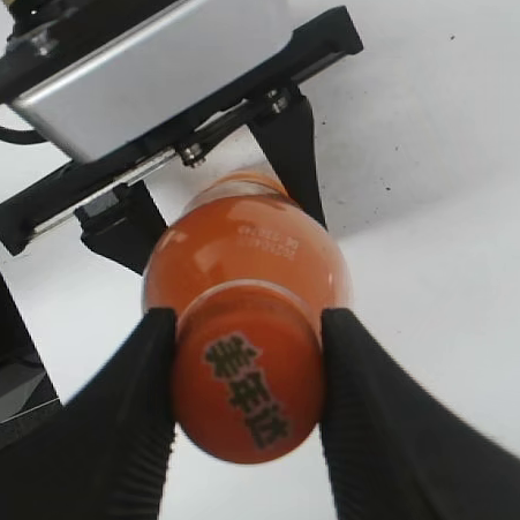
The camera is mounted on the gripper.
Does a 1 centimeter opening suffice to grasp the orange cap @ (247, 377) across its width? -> no
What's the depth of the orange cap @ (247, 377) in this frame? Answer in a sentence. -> In this image, the depth of the orange cap @ (247, 377) is roughly 0.104 meters.
